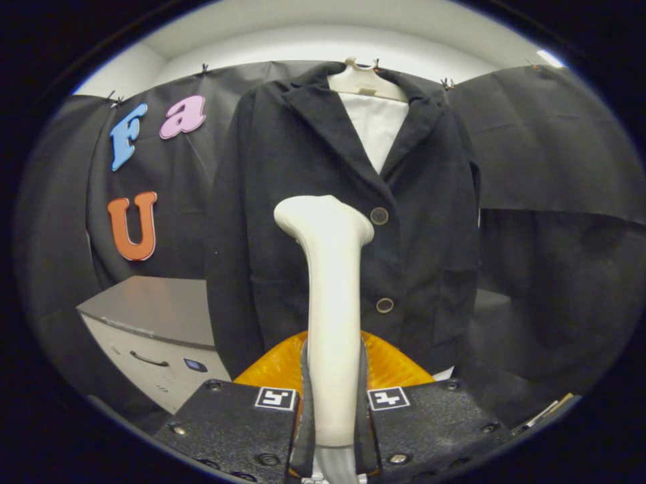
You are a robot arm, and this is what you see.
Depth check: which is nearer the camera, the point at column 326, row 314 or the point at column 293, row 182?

point at column 326, row 314

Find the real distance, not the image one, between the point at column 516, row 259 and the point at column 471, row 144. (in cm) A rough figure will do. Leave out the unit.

62

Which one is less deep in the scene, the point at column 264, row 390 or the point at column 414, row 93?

point at column 264, row 390

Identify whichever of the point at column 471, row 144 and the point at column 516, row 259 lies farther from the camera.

point at column 516, row 259

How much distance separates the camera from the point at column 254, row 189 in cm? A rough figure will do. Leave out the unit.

24

